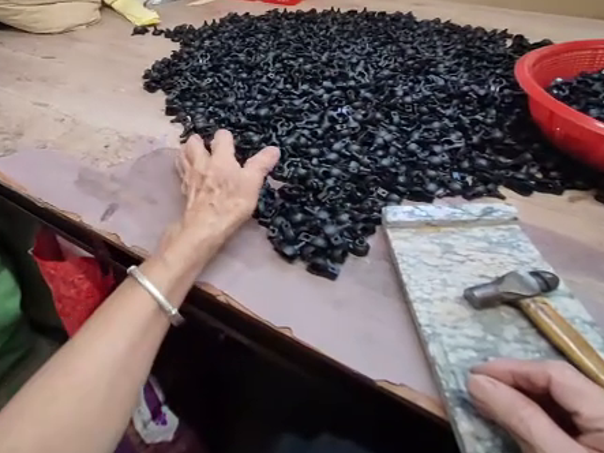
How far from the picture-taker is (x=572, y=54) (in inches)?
20.10

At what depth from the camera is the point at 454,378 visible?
1.028 feet

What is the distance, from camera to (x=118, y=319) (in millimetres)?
289

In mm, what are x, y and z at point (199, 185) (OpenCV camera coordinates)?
(-87, -44, 358)

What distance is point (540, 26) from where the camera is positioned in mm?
770

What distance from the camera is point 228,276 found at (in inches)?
14.30

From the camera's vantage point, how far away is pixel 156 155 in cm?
45.3

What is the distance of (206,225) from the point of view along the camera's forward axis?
327mm

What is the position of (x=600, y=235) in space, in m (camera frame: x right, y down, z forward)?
(0.251, 0.002, 0.431)

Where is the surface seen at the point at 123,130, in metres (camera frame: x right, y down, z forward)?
(-0.218, -0.149, 0.481)

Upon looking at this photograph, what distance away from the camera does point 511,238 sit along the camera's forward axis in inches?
15.51

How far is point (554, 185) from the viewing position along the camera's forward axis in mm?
459
